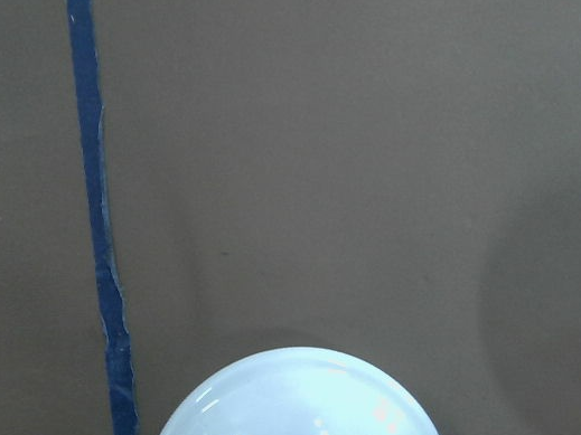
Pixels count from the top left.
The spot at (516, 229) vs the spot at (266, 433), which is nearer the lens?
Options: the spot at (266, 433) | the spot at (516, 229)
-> the spot at (266, 433)
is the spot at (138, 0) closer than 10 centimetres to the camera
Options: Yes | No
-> No
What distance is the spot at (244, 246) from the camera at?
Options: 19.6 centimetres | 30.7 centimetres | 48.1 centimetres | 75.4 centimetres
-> 19.6 centimetres
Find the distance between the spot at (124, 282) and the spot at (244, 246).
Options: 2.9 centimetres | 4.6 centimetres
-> 4.6 centimetres
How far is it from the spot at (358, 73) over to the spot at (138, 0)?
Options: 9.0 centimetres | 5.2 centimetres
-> 9.0 centimetres
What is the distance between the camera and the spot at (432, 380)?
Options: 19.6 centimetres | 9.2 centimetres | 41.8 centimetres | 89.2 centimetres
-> 19.6 centimetres
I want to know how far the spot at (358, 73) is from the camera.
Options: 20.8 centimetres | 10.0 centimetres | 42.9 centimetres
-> 20.8 centimetres
